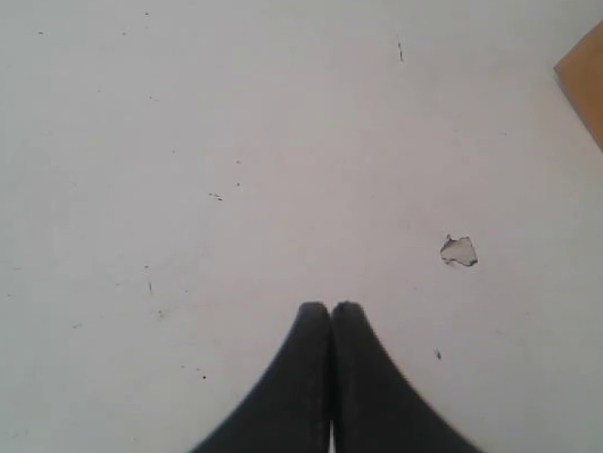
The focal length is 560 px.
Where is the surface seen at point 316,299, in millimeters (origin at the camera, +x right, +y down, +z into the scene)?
(8, 36, 281)

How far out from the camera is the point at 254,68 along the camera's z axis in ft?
1.366

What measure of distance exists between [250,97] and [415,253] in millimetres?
167

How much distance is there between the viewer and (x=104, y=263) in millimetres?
284

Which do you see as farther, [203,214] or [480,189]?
[480,189]

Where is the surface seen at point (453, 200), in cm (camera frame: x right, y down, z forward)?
(9.3, -1.6, 34.0)

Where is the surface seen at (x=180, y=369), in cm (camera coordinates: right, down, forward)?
(-5.2, 6.2, 25.1)

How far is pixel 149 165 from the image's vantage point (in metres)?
0.334

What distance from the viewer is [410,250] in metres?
0.310

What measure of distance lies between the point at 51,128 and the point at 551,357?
1.013 feet

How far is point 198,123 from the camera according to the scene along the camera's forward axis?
0.365 meters

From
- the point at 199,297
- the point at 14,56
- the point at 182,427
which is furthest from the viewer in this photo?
the point at 14,56

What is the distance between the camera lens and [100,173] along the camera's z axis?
325mm

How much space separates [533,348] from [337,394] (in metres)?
0.217

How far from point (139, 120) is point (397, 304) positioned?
202 mm

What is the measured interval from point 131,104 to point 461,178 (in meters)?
0.221

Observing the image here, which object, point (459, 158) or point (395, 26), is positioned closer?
point (459, 158)

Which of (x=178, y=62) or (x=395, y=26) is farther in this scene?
(x=395, y=26)

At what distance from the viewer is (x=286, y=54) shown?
43.5 cm

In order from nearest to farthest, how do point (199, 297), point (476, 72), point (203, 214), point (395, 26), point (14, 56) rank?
point (199, 297)
point (203, 214)
point (14, 56)
point (476, 72)
point (395, 26)

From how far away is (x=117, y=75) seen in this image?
39.1cm

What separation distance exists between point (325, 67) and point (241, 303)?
0.225m

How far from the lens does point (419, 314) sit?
28.1cm
